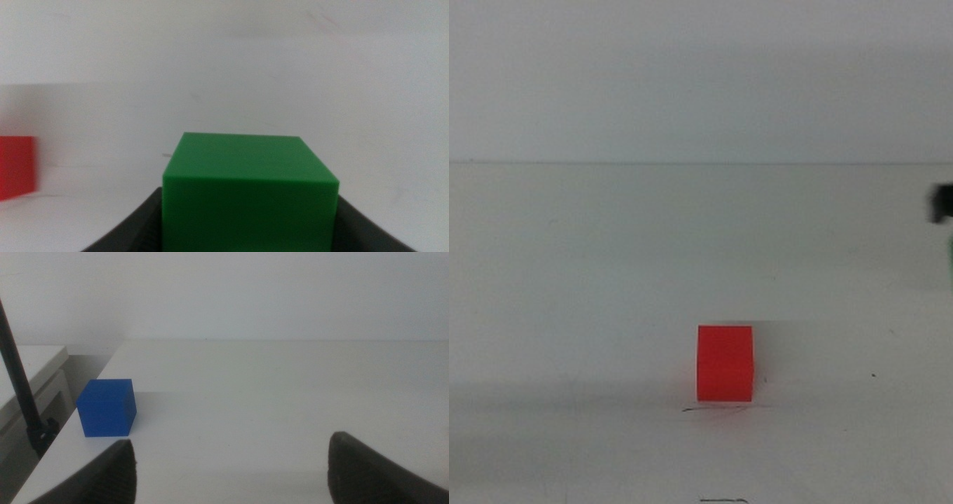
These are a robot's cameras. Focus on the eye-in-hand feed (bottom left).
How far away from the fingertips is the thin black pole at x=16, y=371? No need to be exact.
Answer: From the end effector fingertips to the thin black pole at x=16, y=371 it is 17in.
